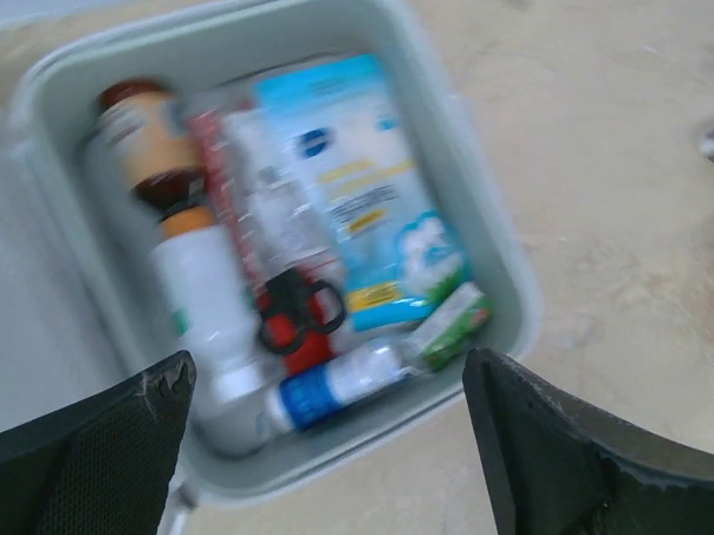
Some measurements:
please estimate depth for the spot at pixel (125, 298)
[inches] 10.9 in.
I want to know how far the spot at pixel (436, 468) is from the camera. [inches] 14.1 in.
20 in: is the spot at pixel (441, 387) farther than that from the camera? No.
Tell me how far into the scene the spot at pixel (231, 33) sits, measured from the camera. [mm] 294 mm.
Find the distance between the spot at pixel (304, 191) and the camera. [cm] 30.8 cm.
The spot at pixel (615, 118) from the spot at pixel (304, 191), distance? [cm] 29.8 cm.
